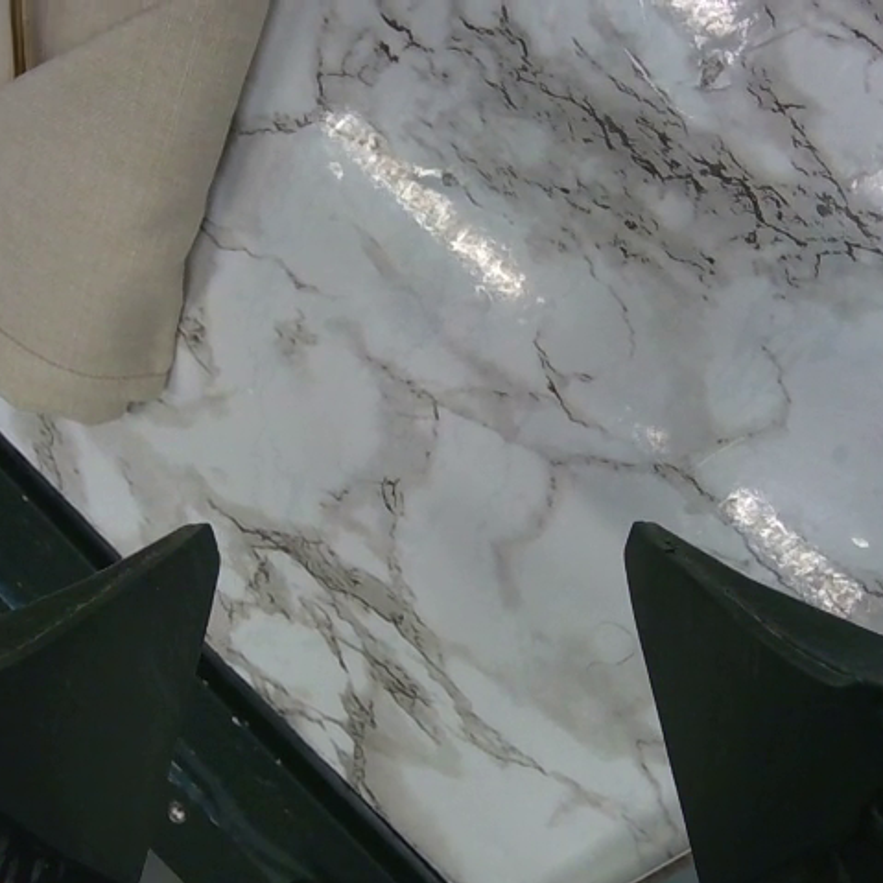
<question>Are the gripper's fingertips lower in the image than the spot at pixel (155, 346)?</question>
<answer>yes</answer>
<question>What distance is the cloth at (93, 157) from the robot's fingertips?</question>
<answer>15.3cm</answer>
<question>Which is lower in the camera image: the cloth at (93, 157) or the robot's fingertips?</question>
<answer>the robot's fingertips</answer>
